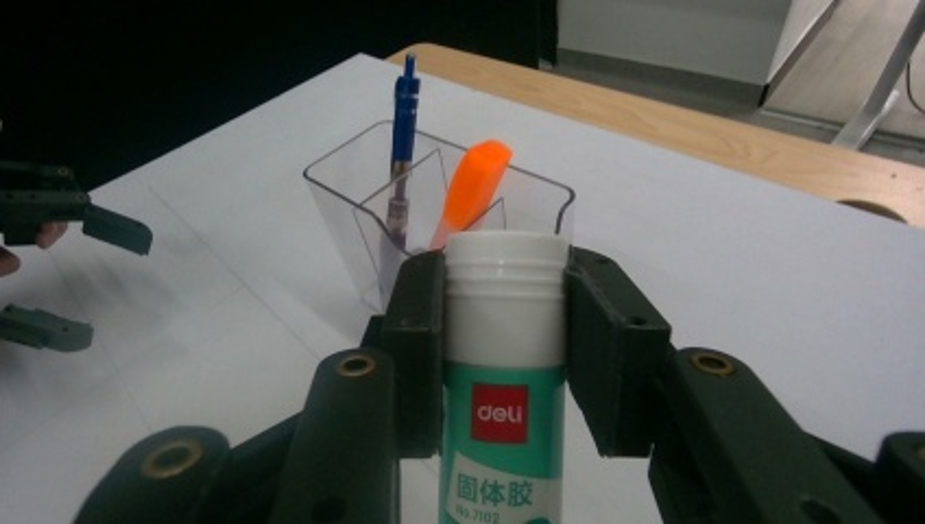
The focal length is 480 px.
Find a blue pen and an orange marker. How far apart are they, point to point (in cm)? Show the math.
Blue pen: pixel (404, 140), depth ~ 23.4 cm
Orange marker: pixel (474, 191), depth ~ 21.6 cm
Gap in the image plane ~ 4.4 cm
Depth gap = 23.4 - 21.6 = 1.8 cm
Straight-line distance = sqrt(gap in the image plane**2 + depth gap**2) = sqrt(4.4**2 + 1.8**2) = 4.8 cm
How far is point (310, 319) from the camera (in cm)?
30.6
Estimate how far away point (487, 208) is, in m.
0.230
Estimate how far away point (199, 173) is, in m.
0.448
